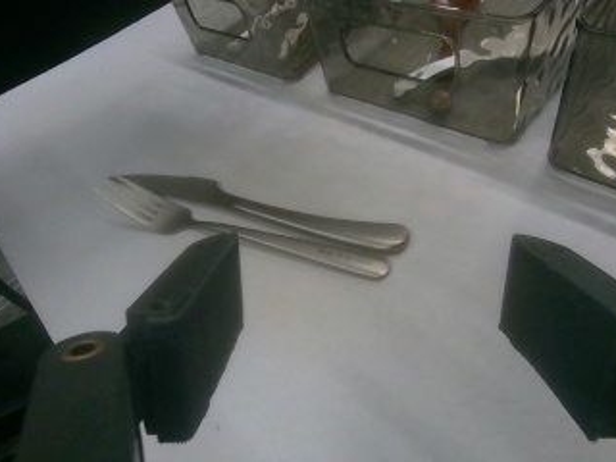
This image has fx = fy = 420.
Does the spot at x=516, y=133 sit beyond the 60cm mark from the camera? no
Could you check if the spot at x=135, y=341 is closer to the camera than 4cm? no
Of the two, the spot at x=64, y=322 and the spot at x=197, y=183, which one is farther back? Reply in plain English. The spot at x=197, y=183 lies farther out.
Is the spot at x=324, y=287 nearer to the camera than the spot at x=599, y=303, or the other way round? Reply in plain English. Closer: the spot at x=599, y=303
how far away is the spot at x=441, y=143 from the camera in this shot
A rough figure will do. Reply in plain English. Depth: 25cm.
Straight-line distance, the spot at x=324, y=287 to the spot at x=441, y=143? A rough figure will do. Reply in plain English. It's about 12cm.
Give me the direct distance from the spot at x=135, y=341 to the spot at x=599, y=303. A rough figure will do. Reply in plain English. 8cm
